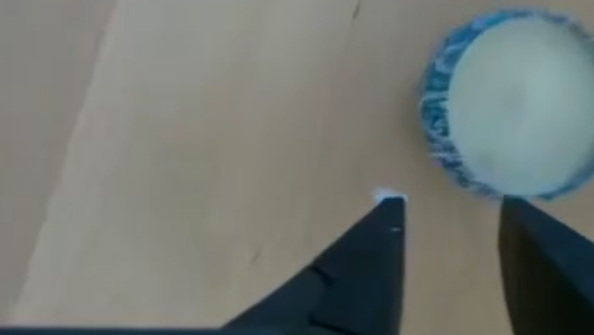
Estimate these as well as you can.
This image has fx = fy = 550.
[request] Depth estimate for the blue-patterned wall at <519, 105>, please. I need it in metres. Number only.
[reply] 0.160
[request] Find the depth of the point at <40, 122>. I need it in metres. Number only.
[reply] 0.190
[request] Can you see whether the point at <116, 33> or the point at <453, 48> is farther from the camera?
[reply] point at <116, 33>
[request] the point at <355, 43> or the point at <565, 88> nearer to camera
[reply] point at <565, 88>
